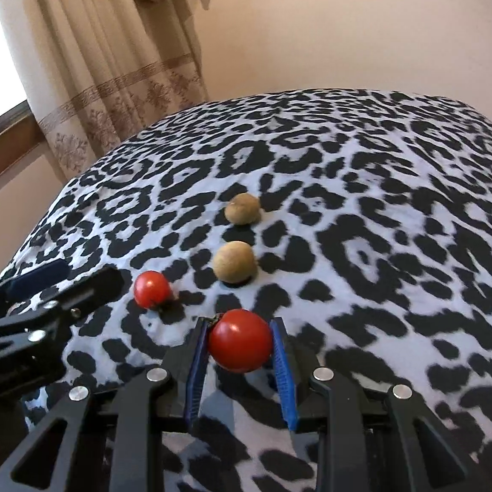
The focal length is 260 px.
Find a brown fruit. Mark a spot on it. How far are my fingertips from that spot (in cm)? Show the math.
Where the fingertips would meet: at (239, 332), depth: about 12.9 cm
Brown fruit: at (241, 210), depth: about 20.5 cm
Ahead = object depth - fingertip depth = 20.5 - 12.9 = 7.6 cm
Right of the fingertips: about 0.2 cm
Down from the fingertips: about -7.6 cm
Total distance = sqrt(ahead^2 + right^2 + down^2) = sqrt(7.6^2 + 0.2^2 + (-7.6)^2) = 10.7 cm
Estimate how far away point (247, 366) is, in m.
0.109
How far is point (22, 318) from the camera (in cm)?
8.3
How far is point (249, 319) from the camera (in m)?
0.112
